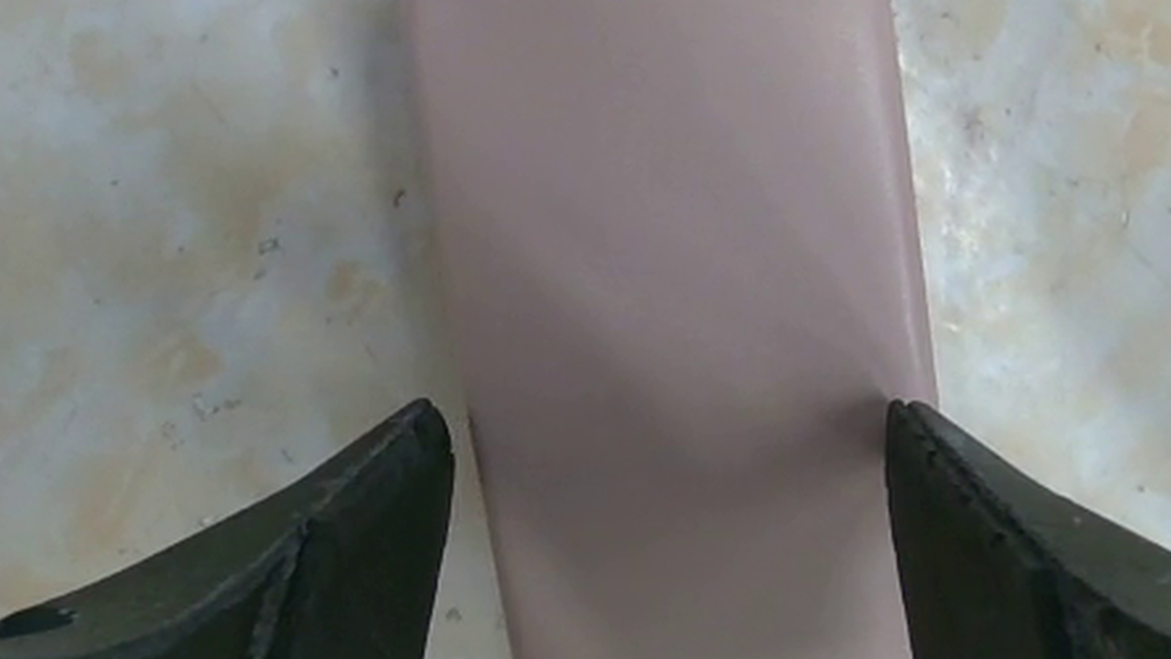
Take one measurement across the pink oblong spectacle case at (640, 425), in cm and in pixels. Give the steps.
Actual size ≈ 6.7 cm
Opposite edges: (479, 445), (932, 389)
Apparent size = sqrt((932 - 479)^2 + (445 - 389)^2) = 456 px
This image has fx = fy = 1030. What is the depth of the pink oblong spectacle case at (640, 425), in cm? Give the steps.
Distance from the camera = focal length * actual size / apparent size = 1030 * 6.7 / 456 = 15.1 cm
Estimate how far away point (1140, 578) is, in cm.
8.5
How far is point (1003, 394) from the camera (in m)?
0.186
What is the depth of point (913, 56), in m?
0.178
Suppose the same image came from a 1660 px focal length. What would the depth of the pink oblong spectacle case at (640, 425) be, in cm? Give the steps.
Distance from the camera = focal length * actual size / apparent size = 1660 * 6.7 / 456 = 24.4 cm
